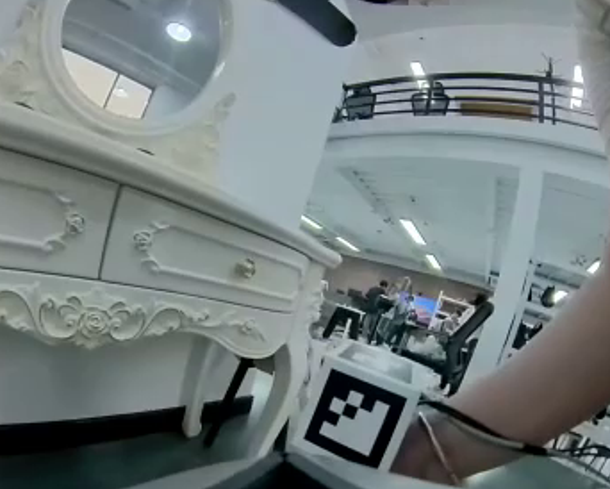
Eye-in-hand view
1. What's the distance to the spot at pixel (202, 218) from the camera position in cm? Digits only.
36.5
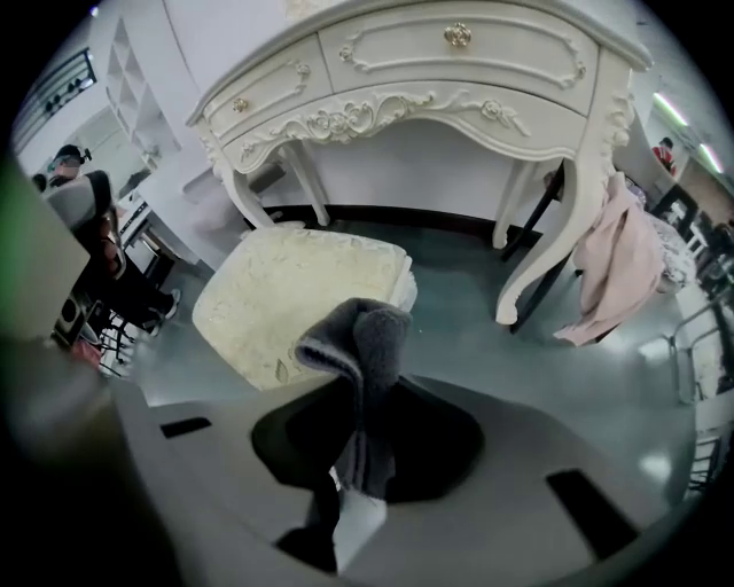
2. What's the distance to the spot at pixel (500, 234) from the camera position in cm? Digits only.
62.7
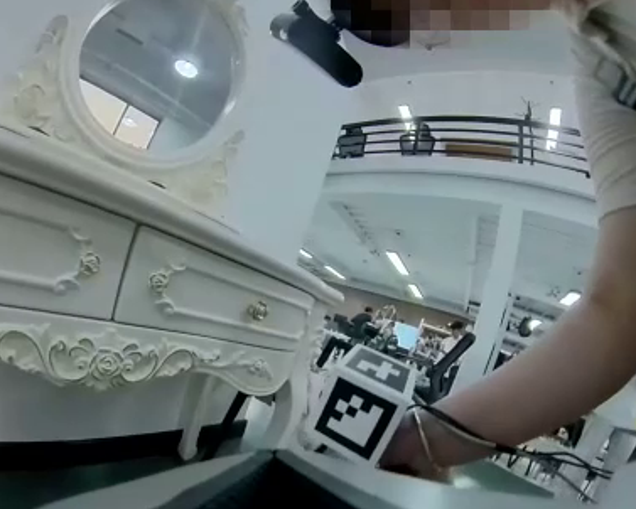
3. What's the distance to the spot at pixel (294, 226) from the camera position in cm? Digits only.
109.9
